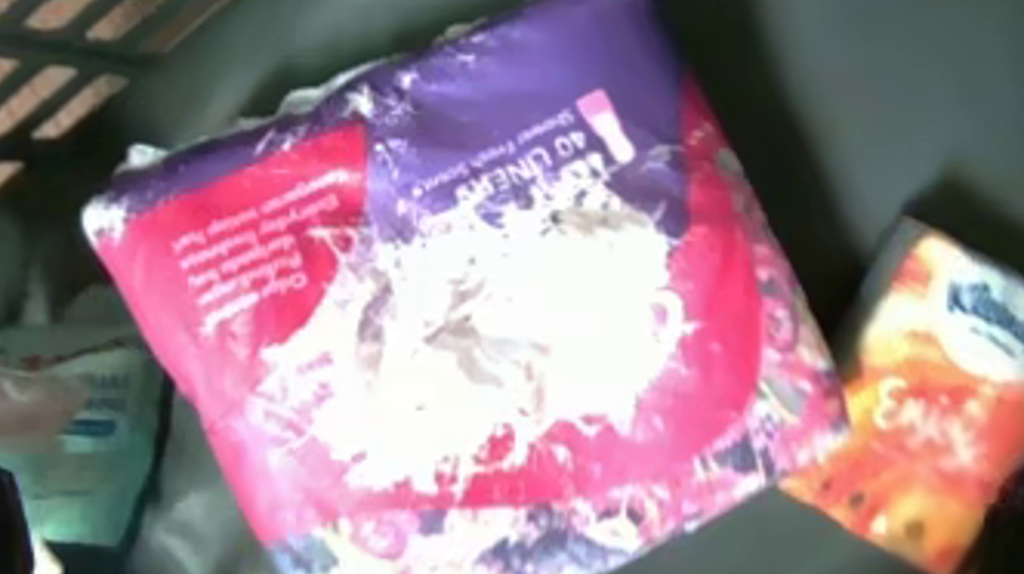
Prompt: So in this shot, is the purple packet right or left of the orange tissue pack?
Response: left

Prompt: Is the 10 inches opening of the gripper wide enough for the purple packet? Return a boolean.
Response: true

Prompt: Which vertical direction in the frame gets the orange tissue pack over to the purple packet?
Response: up

